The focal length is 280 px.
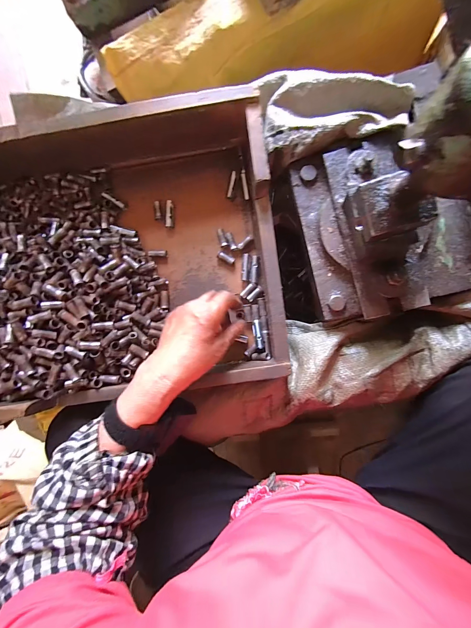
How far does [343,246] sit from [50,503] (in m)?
0.413

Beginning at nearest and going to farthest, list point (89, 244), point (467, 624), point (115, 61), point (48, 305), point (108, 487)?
1. point (467, 624)
2. point (108, 487)
3. point (48, 305)
4. point (89, 244)
5. point (115, 61)

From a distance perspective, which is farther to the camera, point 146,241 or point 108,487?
point 146,241

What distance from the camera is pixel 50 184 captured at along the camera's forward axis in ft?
1.299

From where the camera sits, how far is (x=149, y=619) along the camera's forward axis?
22.7cm

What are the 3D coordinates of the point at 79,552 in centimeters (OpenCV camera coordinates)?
(-14.6, 22.3, 26.6)

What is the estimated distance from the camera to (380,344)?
38.3 centimetres

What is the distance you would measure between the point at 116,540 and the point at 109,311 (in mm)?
251

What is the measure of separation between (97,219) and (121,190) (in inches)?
2.21

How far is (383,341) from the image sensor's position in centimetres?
38.3

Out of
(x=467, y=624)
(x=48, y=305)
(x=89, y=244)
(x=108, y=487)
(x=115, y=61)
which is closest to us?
(x=467, y=624)

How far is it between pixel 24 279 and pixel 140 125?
28.3cm

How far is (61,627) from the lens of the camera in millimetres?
212

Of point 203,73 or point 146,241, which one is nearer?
point 146,241

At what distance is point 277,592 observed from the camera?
8.95 inches

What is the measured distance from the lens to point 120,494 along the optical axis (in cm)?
30.4

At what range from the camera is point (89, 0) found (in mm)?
411

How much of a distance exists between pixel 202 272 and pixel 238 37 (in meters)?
0.351

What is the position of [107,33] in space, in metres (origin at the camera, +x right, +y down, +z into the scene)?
(-0.206, -0.452, 0.459)

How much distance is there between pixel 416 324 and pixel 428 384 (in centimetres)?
7.8

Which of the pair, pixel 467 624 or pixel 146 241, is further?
pixel 146 241

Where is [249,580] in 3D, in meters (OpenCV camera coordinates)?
(0.012, 0.227, 0.243)

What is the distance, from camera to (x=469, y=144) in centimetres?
13.6
